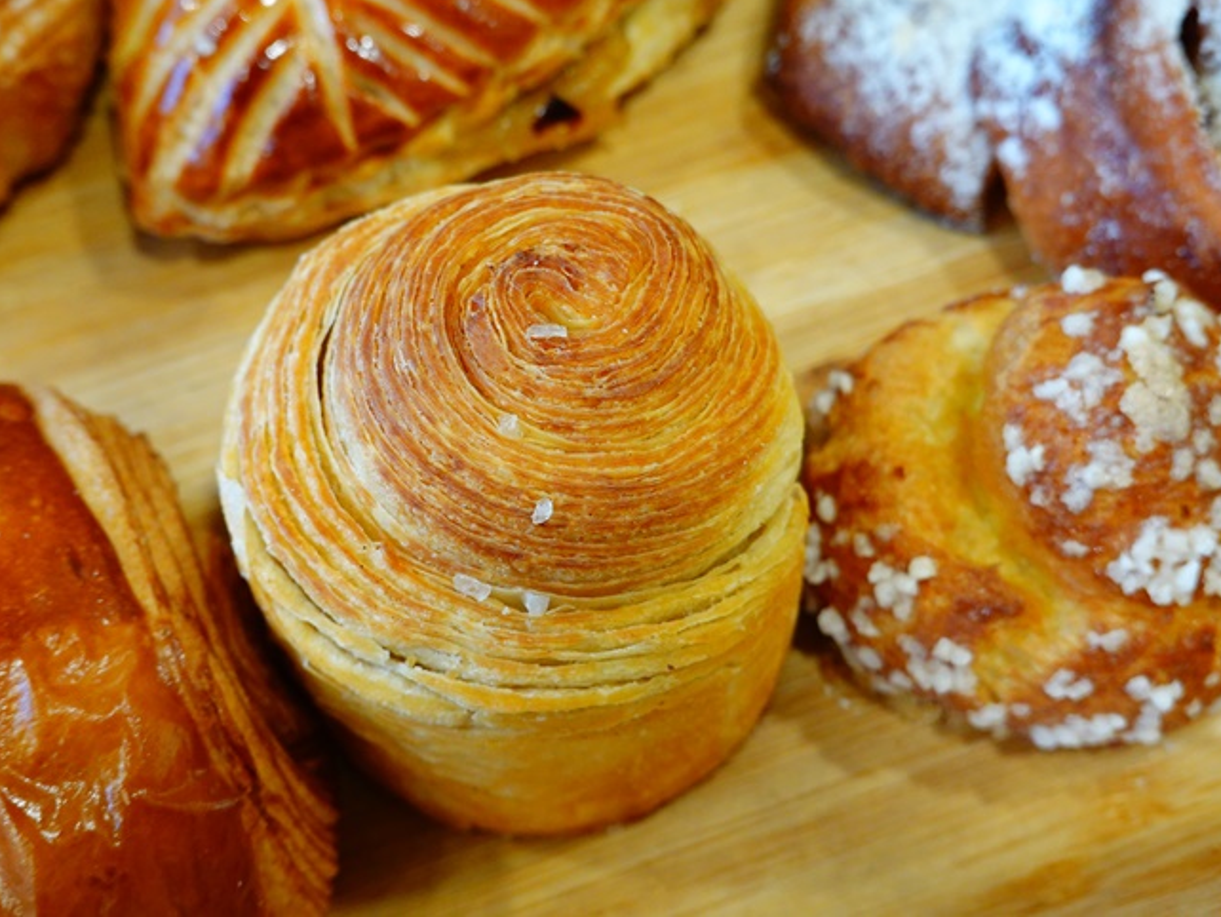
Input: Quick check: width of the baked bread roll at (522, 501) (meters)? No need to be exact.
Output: About 0.07 m across.
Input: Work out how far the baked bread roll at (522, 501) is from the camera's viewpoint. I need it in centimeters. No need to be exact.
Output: I'd estimate 25 cm.
